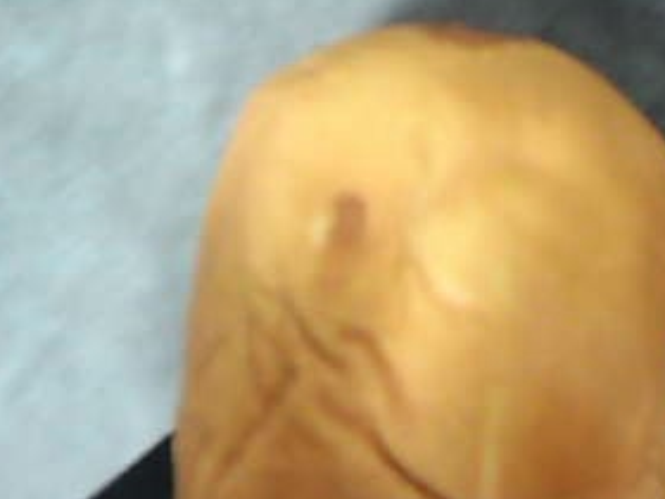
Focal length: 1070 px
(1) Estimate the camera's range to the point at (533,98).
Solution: It's roughly 3.4 in from the lens.
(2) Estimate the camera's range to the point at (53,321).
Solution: It's roughly 5.8 in from the lens.
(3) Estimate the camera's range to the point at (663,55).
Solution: It's roughly 4.6 in from the lens.
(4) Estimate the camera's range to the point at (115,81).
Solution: It's roughly 5.3 in from the lens.
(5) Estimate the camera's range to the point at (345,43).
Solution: It's roughly 3.8 in from the lens.
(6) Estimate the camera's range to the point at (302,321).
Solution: It's roughly 3.2 in from the lens.
